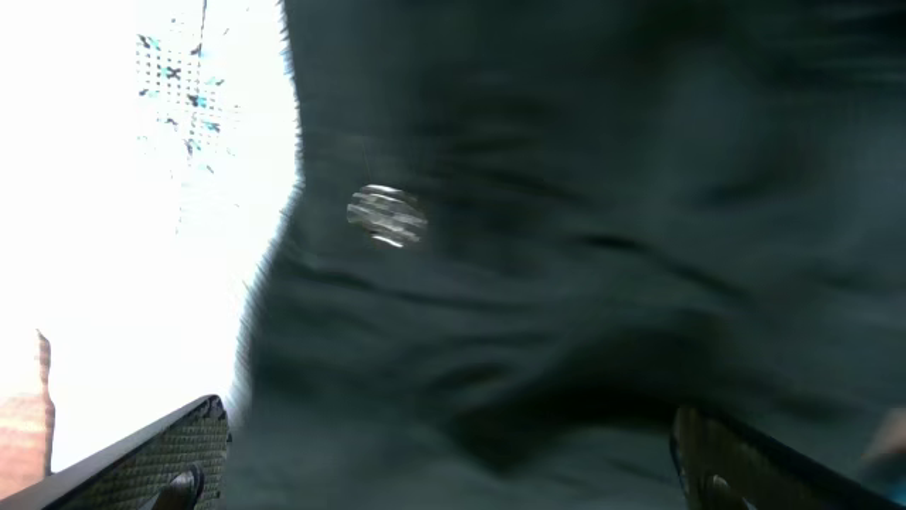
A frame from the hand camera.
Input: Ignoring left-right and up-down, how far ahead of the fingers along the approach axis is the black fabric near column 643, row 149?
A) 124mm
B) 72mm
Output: B)
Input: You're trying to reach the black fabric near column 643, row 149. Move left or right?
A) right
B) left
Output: A)
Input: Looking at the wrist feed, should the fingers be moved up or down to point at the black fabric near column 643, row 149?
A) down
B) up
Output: B)
